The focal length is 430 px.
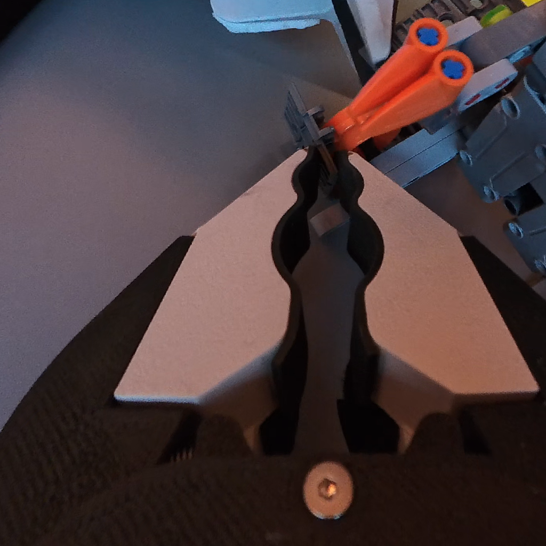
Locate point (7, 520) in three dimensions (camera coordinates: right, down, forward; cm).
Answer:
(-3.0, 2.8, 6.3)

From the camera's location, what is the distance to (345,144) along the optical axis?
12.9 centimetres

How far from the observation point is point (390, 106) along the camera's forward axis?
10.5 cm

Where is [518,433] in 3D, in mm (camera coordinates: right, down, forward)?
(34, 21, 60)

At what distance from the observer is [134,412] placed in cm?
7.2

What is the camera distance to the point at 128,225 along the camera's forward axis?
0.16m

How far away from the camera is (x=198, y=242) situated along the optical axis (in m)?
0.10

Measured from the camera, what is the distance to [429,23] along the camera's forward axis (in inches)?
3.34

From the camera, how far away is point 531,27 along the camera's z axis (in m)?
0.08

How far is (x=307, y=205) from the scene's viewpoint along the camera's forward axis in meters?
0.13

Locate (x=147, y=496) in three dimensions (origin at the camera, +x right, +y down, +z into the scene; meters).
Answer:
(-0.013, 0.024, 0.058)

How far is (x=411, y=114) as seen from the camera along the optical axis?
0.342ft
